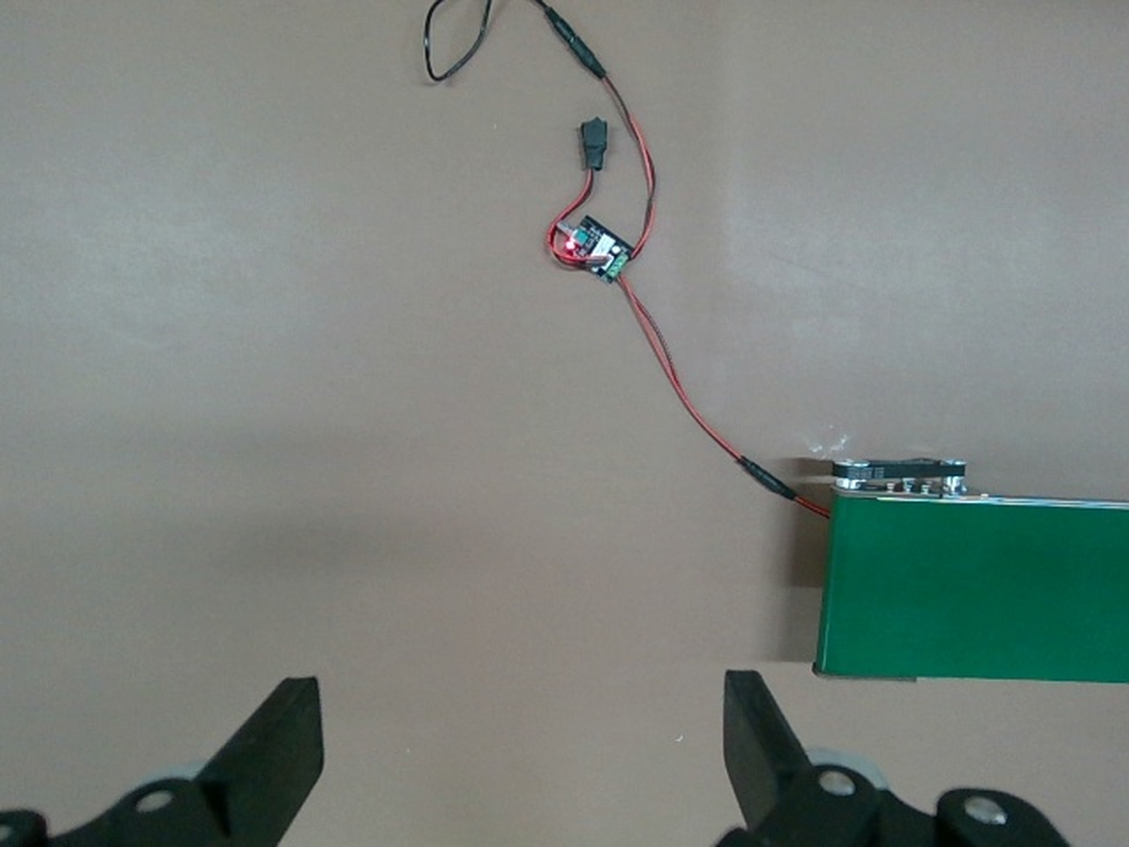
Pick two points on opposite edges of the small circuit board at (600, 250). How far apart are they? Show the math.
Real size ≈ 5.0 cm
Endpoints: (571, 230), (621, 265)
Size in the image = √((621 - 571)² + (265 - 230)²) = 61 px
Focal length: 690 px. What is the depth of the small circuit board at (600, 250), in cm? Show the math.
Depth = focal length × real size / size in the image = 690 × 5.0 / 61 = 56.6 cm
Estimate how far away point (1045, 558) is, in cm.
54.5
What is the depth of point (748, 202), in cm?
57.0
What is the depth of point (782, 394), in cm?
59.3
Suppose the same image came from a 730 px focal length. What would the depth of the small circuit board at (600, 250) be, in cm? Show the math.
Depth = focal length × real size / size in the image = 730 × 5.0 / 61 = 59.8 cm
